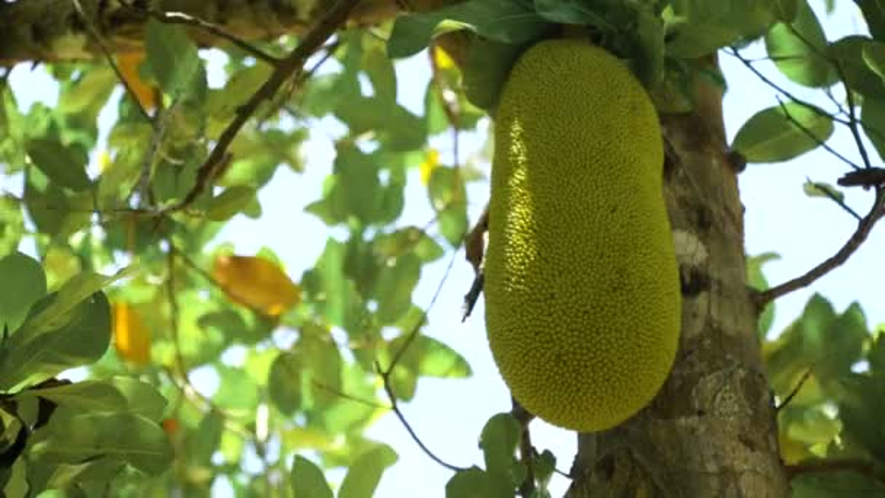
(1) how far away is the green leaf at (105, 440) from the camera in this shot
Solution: 192.4 centimetres
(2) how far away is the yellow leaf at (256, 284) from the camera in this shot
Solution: 299.4 centimetres
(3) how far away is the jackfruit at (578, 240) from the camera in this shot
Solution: 203.7 centimetres
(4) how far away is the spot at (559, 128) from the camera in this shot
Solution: 215.1 centimetres
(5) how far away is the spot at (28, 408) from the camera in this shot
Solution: 191.7 centimetres
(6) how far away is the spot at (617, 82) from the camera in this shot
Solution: 220.3 centimetres
